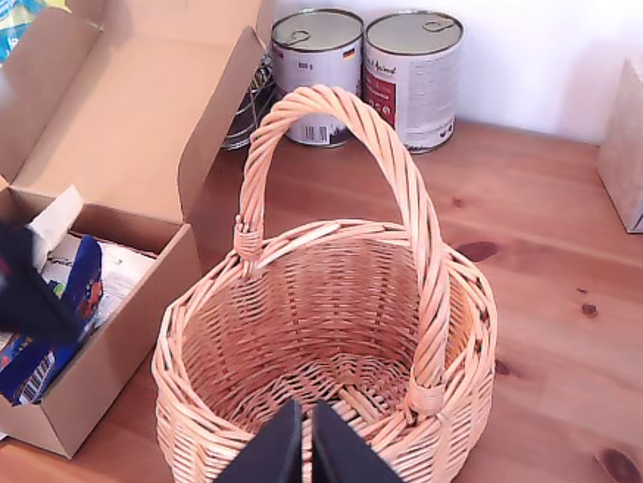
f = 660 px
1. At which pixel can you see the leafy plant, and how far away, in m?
I'd need a view that shows the leafy plant, and this one doesn't.
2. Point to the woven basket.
(331, 323)
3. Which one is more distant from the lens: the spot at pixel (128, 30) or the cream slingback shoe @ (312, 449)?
I can't see the cream slingback shoe here.
